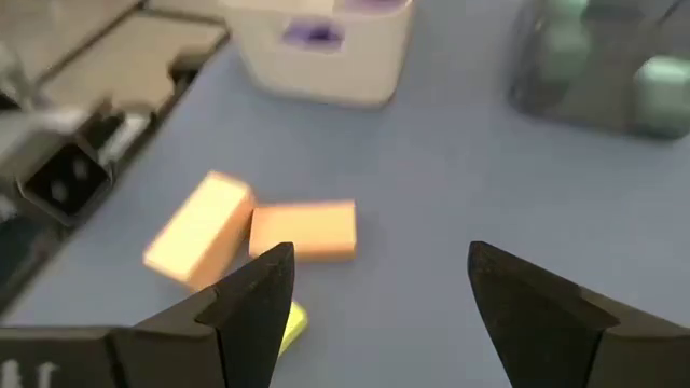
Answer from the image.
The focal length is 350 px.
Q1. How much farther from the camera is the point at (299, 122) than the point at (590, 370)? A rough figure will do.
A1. Seen from the camera, the point at (299, 122) lies further off than the point at (590, 370) by about 21 cm.

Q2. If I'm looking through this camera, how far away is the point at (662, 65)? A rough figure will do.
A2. From the viewpoint of this photo, the point at (662, 65) is 21 cm away.

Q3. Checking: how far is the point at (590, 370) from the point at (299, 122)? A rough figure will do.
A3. The point at (590, 370) and the point at (299, 122) are 24 cm apart.

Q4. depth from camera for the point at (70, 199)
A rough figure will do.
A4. The image puts the point at (70, 199) at a depth of 21 cm.

